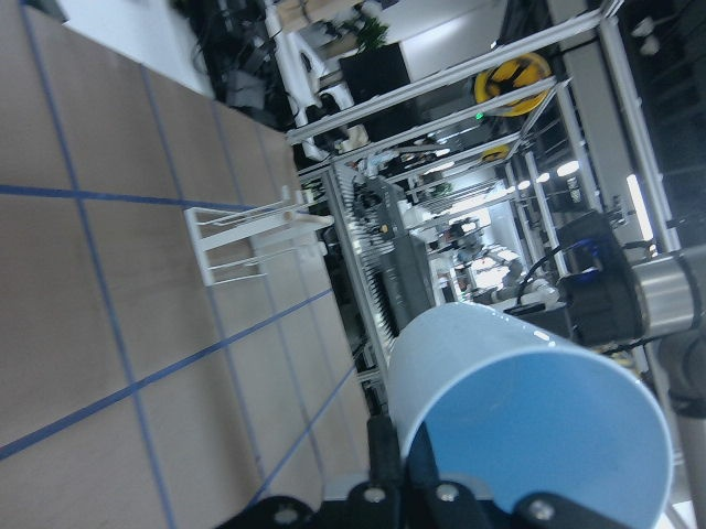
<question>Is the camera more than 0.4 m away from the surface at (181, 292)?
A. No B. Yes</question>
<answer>B</answer>
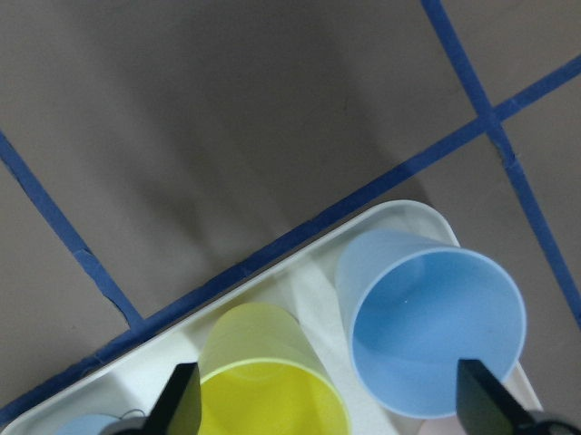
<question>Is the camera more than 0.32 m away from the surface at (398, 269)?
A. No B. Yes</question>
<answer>A</answer>
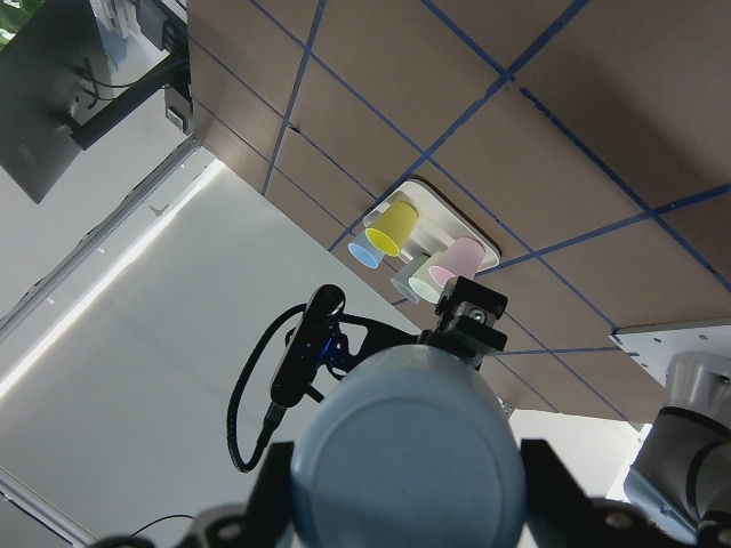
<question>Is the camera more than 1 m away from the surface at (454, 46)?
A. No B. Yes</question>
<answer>A</answer>
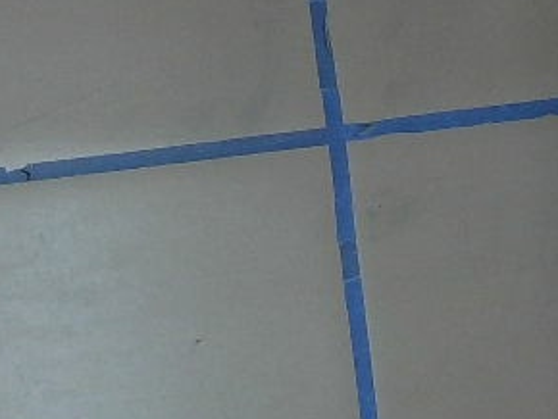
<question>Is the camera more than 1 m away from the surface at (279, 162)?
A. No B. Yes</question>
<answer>A</answer>
